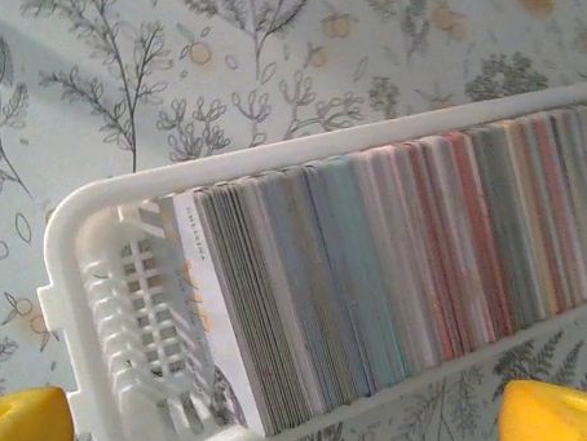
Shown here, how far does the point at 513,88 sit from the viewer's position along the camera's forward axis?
0.909 ft

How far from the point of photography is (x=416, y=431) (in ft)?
0.839

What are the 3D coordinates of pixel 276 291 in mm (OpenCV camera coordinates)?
(-6, 23, 164)

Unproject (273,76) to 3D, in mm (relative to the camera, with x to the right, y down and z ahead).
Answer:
(-9, -64, 224)

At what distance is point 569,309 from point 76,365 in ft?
0.675

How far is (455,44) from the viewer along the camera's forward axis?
0.262 meters

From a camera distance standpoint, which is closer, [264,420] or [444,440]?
[264,420]

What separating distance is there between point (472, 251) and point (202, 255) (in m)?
0.104

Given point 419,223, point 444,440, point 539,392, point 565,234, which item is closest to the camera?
point 539,392

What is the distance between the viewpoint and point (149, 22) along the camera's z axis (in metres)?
0.203

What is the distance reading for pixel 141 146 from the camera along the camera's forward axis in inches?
7.99

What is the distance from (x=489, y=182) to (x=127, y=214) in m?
0.143

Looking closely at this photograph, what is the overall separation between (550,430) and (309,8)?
20.2cm

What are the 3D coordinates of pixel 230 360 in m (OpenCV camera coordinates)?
(-0.021, 0.046, 0.167)

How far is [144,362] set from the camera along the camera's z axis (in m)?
0.202

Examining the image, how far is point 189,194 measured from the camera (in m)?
0.157

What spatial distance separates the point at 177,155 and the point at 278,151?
0.051m

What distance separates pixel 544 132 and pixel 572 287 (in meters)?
0.067

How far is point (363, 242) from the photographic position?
0.178m

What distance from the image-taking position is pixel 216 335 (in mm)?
172

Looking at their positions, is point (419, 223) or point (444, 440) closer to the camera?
point (419, 223)

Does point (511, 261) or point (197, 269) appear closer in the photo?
point (197, 269)

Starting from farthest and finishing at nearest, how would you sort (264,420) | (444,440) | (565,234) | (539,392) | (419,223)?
(444,440) → (565,234) → (419,223) → (264,420) → (539,392)
